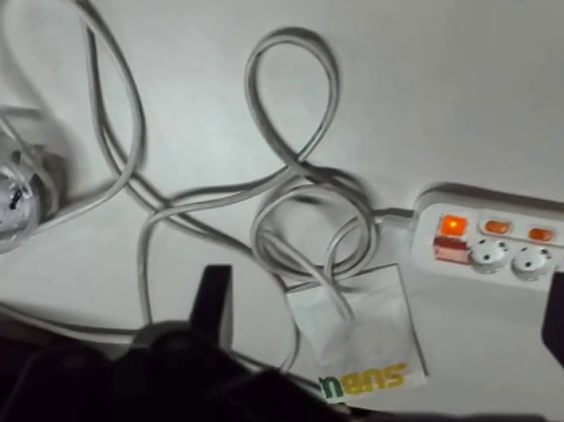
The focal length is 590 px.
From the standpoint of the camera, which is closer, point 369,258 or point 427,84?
point 427,84

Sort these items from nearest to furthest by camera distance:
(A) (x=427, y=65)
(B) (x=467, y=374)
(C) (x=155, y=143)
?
(A) (x=427, y=65) → (C) (x=155, y=143) → (B) (x=467, y=374)

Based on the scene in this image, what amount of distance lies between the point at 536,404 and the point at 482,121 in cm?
34.8

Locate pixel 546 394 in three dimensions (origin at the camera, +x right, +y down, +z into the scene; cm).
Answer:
(30.5, 21.3, 67.2)

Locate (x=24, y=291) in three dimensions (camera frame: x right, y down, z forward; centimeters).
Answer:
(-30.3, 9.5, 68.7)

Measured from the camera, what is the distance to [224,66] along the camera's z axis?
570 mm

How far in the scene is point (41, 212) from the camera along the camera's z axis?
610 mm

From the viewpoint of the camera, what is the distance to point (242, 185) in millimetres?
613

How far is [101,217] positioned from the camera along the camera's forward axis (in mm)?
641

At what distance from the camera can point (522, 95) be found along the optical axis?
0.553 m

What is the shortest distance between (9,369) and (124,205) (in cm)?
22.7

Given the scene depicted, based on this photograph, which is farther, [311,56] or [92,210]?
[92,210]

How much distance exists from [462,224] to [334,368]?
0.746ft

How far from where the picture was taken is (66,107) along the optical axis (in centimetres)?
59.8

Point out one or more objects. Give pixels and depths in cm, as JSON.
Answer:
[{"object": "larger main switch", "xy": [454, 224], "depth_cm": 56.8}, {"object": "strip", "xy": [424, 245], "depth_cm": 57.8}]

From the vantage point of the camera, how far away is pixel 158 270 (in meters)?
0.660

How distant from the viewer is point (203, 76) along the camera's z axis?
0.575 m

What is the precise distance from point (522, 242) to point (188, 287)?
35.8 centimetres
